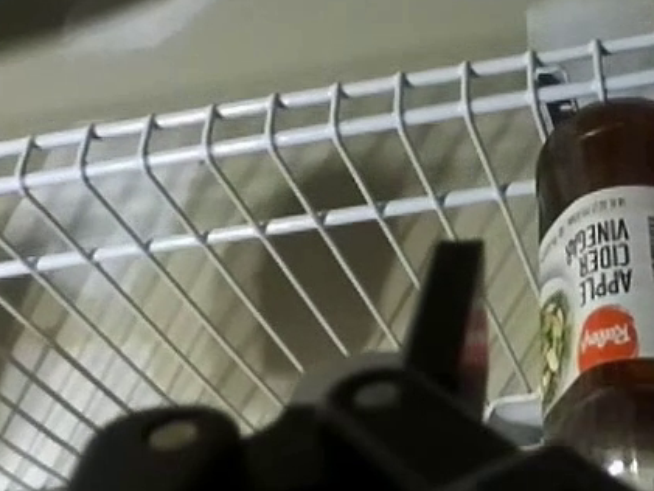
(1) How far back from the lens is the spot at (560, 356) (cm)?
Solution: 35.4 cm
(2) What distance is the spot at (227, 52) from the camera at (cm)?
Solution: 95.9 cm
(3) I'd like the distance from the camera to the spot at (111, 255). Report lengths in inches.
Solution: 19.7 in
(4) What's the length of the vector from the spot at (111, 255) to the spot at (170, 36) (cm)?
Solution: 52.2 cm
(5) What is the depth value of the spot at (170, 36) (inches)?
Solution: 39.0 in
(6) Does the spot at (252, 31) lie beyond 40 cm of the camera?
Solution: yes
